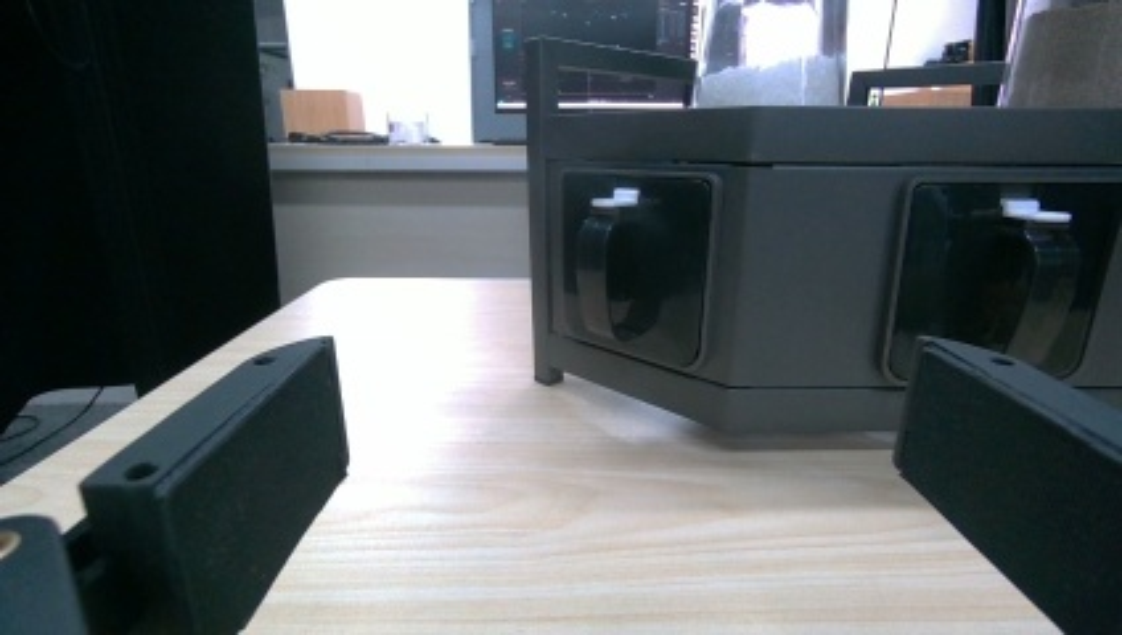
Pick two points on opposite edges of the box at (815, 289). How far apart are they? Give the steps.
Actual span ~ 14.6 cm
Edge pixels: (797, 432), (838, 107)
Apparent span = sqrt((838 - 797)**2 + (432 - 107)**2) = 328 px
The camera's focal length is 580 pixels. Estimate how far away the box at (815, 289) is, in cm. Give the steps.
Distance = focal length * actual span / apparent span = 580 * 14.6 / 328 = 25.8 cm
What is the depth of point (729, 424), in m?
0.270
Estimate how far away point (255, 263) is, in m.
1.367
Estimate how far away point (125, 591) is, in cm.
6.0
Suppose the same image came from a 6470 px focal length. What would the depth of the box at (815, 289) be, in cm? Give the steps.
Distance = focal length * actual span / apparent span = 6470 * 14.6 / 328 = 288.0 cm
